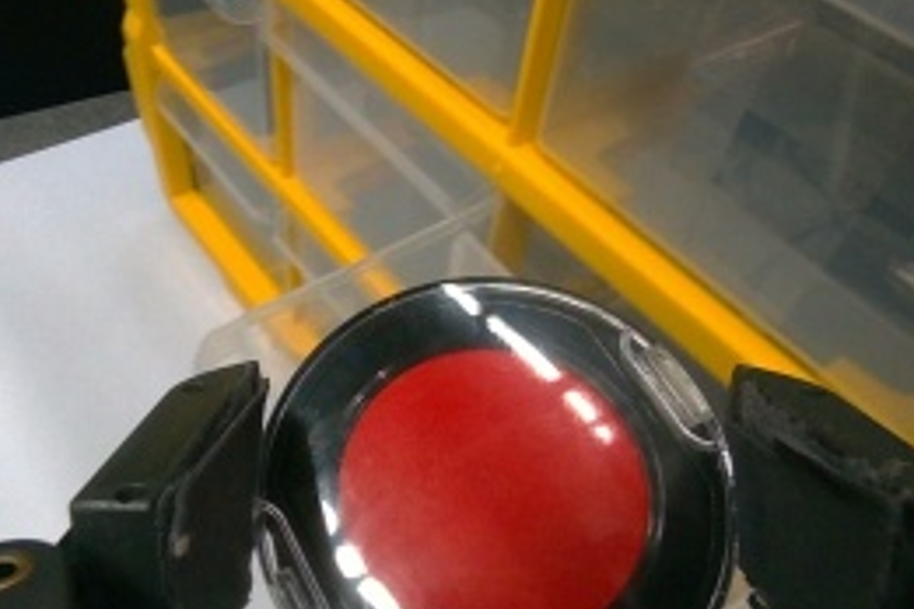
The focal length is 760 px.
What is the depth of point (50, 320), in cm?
42.1
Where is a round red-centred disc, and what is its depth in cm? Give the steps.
Pixel: (492, 467)
Edges: (344, 450), (643, 550)
Apparent span = sqrt((643 - 344)**2 + (550 - 450)**2) = 315 px
Actual span ~ 3.3 cm
Distance = focal length * actual span / apparent span = 760 * 3.3 / 315 = 8.0 cm
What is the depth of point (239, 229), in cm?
42.0
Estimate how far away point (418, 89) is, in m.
0.212
